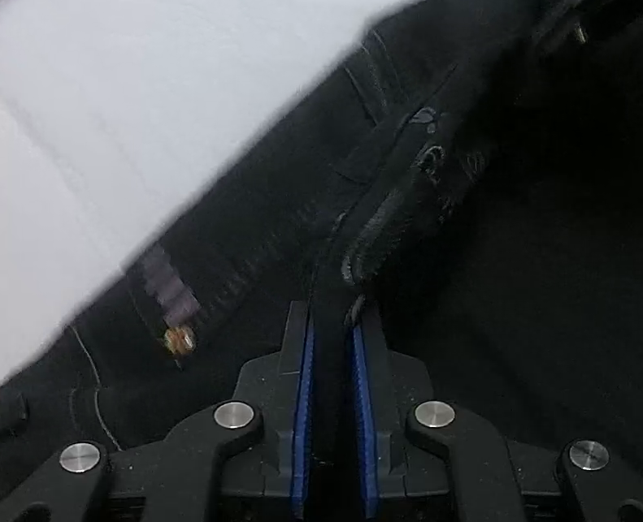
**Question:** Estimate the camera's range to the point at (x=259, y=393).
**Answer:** Around 93 millimeters

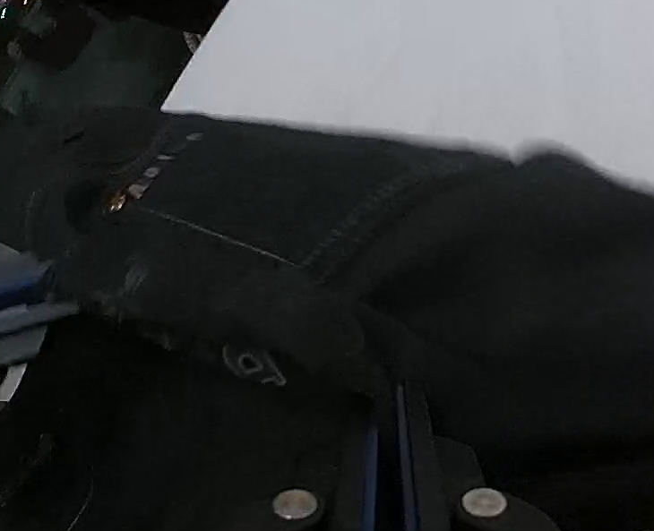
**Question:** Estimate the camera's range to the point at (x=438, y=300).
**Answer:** Around 137 millimeters

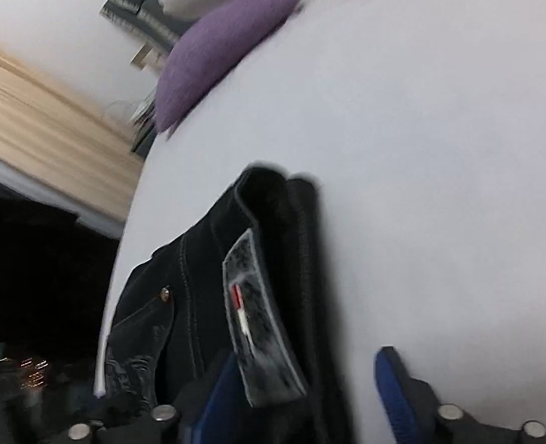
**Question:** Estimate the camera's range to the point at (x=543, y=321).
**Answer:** Around 89 millimeters

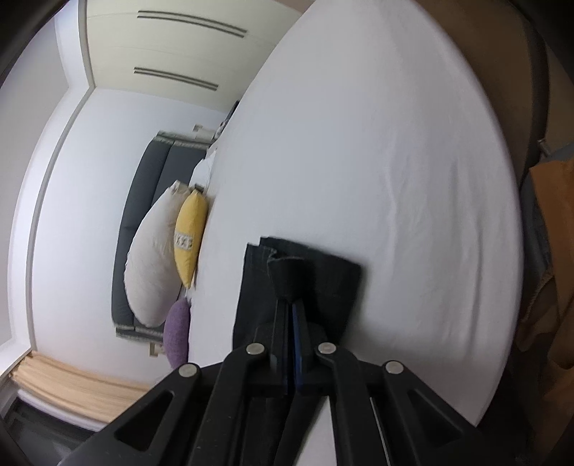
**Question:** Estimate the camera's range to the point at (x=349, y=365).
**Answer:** Around 69 millimeters

